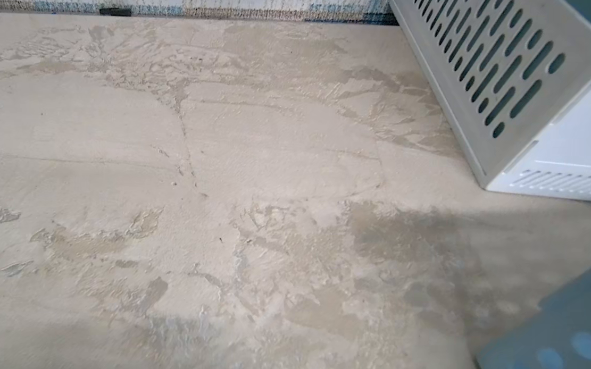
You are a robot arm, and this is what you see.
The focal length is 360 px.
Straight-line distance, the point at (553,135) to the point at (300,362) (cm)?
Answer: 18.9 centimeters
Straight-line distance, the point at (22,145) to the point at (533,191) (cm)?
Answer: 33.8 centimeters
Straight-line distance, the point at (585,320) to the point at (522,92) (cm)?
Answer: 15.8 centimeters
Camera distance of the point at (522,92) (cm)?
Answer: 26.5 centimeters
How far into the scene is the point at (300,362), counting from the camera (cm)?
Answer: 16.7 centimeters
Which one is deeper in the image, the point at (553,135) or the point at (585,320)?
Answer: The point at (553,135)
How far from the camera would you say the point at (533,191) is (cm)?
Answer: 28.5 centimeters
